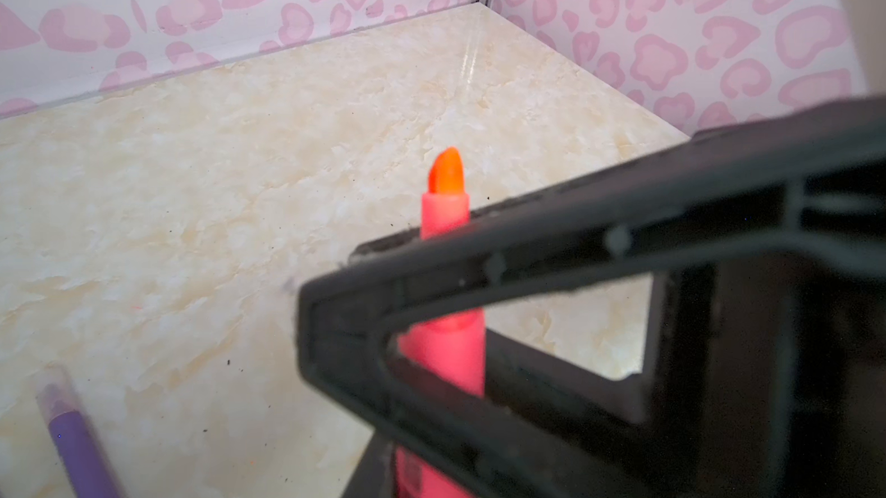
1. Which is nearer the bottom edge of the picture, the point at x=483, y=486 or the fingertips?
The point at x=483, y=486 is nearer the bottom of the picture than the fingertips.
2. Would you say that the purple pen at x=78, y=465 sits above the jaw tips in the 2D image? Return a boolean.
False.
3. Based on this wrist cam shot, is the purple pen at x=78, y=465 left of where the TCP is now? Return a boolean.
true
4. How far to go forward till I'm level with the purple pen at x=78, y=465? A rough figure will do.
The gripper's remaining advance to be level with the purple pen at x=78, y=465 is 8 centimeters.
